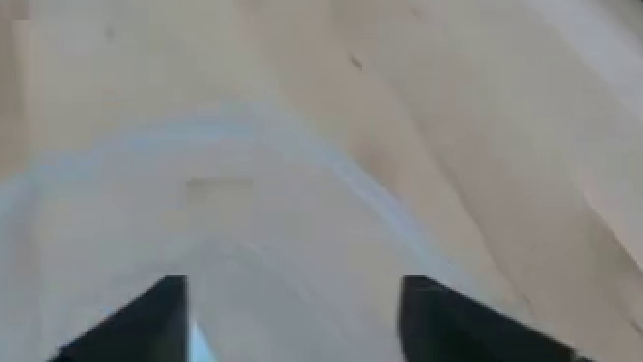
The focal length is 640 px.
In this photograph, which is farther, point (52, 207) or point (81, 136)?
point (81, 136)

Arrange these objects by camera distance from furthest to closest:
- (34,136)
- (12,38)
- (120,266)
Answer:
(12,38) > (34,136) > (120,266)

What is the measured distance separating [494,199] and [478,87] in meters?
0.06

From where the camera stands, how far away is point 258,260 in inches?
7.61

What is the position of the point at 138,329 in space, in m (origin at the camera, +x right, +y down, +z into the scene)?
(-0.024, 0.019, 0.080)

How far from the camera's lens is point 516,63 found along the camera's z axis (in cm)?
28.5

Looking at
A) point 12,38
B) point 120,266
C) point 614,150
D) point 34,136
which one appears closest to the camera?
point 120,266

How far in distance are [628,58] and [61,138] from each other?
244mm

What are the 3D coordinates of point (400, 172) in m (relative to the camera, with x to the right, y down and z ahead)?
(0.026, -0.003, 0.229)

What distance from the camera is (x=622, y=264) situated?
222 mm

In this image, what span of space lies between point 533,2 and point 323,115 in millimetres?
140

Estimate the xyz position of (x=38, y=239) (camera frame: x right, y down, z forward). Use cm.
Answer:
(-8.5, 1.7, 18.1)

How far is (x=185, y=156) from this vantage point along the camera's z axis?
0.703 ft

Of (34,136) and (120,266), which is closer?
(120,266)

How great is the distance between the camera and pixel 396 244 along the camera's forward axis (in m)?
0.21

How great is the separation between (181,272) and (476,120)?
132 mm

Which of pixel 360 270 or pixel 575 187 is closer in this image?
pixel 360 270

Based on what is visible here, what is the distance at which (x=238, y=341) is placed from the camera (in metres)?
0.17

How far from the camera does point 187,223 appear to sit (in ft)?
0.65

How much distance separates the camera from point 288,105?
24.1 cm

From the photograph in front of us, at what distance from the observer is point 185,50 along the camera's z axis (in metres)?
0.25

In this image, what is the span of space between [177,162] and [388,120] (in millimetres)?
82

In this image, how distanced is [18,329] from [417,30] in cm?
20.5
